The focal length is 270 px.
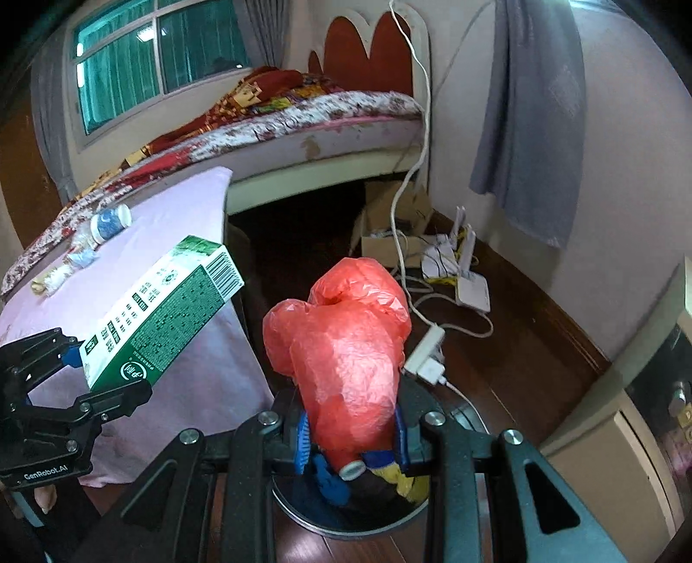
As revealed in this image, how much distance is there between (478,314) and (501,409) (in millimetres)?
296

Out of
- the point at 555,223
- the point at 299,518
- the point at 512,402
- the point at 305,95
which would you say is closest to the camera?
the point at 299,518

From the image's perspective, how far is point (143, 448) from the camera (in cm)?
32.1

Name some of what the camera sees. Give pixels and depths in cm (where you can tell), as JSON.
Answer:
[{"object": "power strip", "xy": [426, 353], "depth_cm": 57.2}, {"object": "window", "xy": [143, 56]}, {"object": "dark wooden floor", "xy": [497, 368], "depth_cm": 58.7}, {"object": "small bottle", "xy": [110, 223]}, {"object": "crumpled red plastic bag", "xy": [346, 346], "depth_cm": 9.2}]

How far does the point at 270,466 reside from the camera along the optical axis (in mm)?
63

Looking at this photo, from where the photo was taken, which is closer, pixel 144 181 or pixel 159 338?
pixel 159 338

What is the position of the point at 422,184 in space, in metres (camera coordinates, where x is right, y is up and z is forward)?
(0.291, 0.447, 0.953)

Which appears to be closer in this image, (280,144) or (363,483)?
(363,483)

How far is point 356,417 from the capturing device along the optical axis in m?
0.080

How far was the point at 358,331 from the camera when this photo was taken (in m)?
0.098

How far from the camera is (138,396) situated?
0.111m

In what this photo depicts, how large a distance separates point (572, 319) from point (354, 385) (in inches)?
31.47

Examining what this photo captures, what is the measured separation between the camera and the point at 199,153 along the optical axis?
58.0 cm

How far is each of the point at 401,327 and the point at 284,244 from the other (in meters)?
1.022

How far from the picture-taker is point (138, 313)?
123 mm

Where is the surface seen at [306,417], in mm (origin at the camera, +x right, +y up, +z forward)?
(-14, -41, 84)

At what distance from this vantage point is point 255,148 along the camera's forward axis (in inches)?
25.32

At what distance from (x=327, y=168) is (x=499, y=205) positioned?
0.535 metres
